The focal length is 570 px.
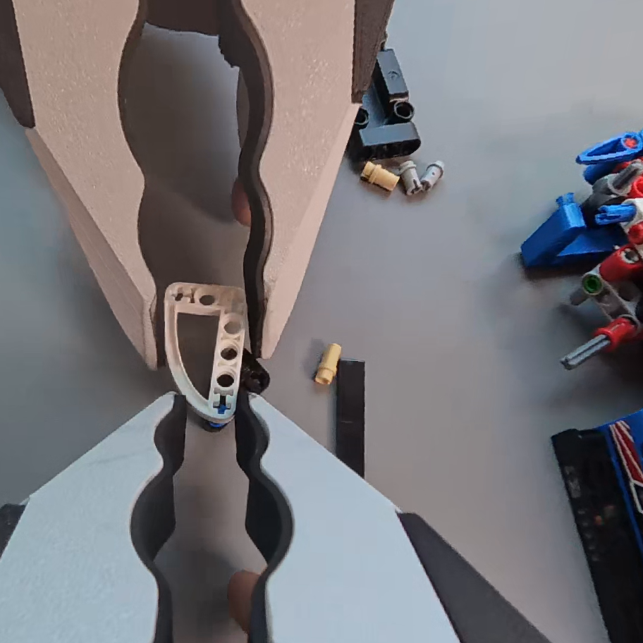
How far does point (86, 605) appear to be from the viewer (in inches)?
2.59

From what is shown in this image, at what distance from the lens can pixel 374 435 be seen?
17.3 cm

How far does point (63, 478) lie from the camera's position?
91 millimetres

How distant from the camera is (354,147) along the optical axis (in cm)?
21.9

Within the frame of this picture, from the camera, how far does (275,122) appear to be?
13.9 centimetres

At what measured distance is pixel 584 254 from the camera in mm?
212

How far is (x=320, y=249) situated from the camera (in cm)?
19.8

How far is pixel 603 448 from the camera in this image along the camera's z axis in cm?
18.1
